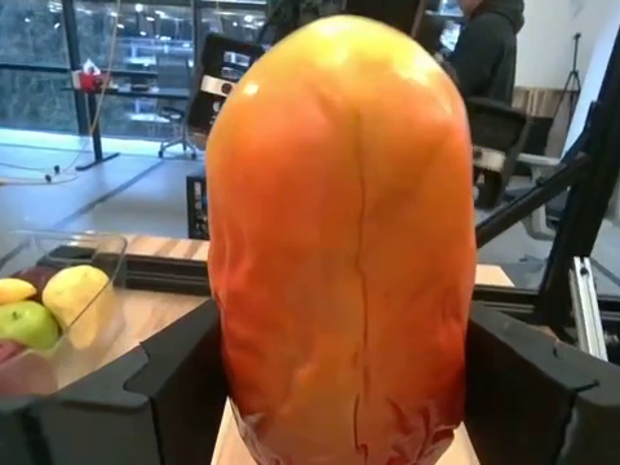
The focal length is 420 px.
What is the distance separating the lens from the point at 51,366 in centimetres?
34.3

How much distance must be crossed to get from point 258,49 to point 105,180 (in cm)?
400.6

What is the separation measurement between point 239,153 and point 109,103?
501.2cm

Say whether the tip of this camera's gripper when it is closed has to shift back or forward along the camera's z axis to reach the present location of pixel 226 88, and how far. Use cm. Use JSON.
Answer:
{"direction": "forward", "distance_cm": 12.8}

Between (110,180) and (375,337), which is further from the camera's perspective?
(110,180)

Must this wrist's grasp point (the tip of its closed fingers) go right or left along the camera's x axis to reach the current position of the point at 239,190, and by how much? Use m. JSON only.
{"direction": "left", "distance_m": 0.020}

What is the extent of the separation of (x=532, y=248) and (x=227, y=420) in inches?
103.99

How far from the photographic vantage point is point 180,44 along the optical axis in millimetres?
4282

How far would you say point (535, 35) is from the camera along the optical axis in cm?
341.4

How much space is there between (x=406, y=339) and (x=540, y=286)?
0.591 metres

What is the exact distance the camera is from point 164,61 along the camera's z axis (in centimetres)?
433.2

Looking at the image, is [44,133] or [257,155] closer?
[257,155]

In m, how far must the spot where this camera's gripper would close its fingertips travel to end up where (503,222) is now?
0.486

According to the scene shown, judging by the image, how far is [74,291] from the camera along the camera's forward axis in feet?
1.413

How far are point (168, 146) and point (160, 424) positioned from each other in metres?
4.840

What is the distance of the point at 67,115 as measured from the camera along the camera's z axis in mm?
4571

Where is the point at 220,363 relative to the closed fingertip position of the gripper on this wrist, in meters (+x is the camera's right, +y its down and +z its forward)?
(-0.027, 0.008, -0.019)

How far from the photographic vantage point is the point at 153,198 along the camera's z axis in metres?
3.416

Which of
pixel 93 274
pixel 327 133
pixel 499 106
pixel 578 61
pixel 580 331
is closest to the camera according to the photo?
pixel 327 133

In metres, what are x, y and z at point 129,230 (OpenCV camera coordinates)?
(-1.227, -0.012, 2.814)

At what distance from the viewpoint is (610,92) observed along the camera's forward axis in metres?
0.475

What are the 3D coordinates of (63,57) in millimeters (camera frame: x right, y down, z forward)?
(-2632, -1870, 4393)

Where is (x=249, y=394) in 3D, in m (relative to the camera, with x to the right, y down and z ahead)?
(-0.012, 0.033, 0.083)

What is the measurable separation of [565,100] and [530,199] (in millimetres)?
3645

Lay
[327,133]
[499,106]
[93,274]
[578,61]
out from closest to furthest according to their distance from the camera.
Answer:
[327,133] → [499,106] → [93,274] → [578,61]

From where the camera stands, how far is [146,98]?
4.373 meters

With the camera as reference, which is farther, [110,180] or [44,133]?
[44,133]
